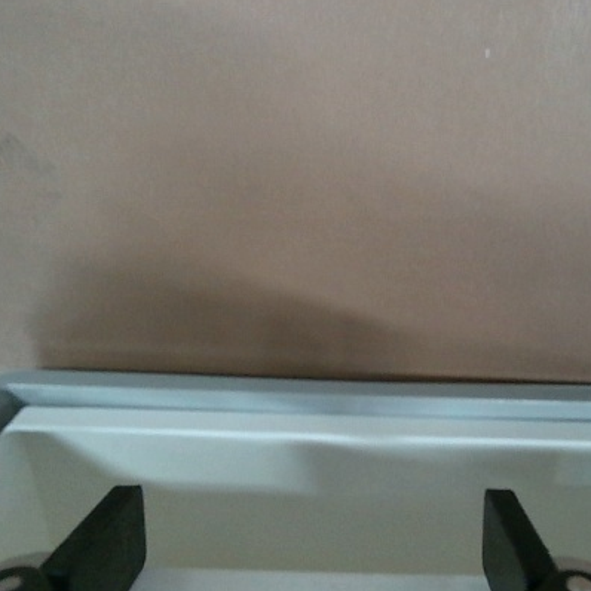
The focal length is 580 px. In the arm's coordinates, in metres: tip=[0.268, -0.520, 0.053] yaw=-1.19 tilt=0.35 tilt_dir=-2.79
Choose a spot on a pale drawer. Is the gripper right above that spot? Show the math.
Pale drawer: pixel (361, 459)
Where the gripper would land: (314, 519)
Offset right in the picture ≈ 0.013 m
Offset up in the picture ≈ -0.011 m (measured parallel to the ground, though from here the point appears above the landing spot)
Picture right, in the arm's axes = (cos(yaw), sin(yaw)) = (cos(-1.19), sin(-1.19)) = (0.372, -0.928)
Picture up, in the arm's axes = (-sin(yaw), cos(yaw)) = (0.928, 0.372)
Move = offset right * picture right + offset up * picture up = 0.013 * (0.372, -0.928) + (-0.011) * (0.928, 0.372) = (-0.005, -0.016) m
New position = tip + move = (0.268, -0.520) + (-0.005, -0.016) = (0.263, -0.536) m
Distance to move = sqrt((-0.005)^2 + (-0.016)^2) = 0.017 m
Lined up (within 0.02 m)? 0.017 < 0.02, so yes
